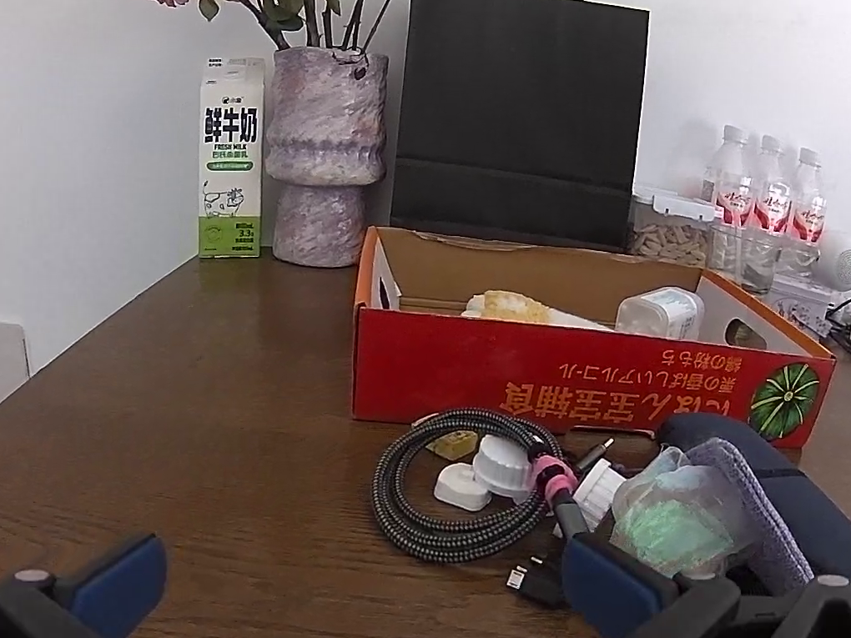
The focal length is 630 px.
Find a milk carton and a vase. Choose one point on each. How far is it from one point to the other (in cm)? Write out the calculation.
Milk carton: pixel (234, 83), depth ≈ 61.8 cm
Vase: pixel (326, 128), depth ≈ 60.0 cm
Offset in the image plane ≈ 12.5 cm
Depth offset = 61.8 - 60.0 = 1.8 cm
Straight-line distance = √(offset in the image plane² + depth offset²) = √(12.5² + 1.8²) = 12.6 cm
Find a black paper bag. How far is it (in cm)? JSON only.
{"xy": [521, 91], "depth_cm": 57.8}
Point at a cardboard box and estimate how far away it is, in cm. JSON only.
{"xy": [419, 358], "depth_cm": 34.7}
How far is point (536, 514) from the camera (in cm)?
25.7
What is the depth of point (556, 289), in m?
0.553
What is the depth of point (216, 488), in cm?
30.0
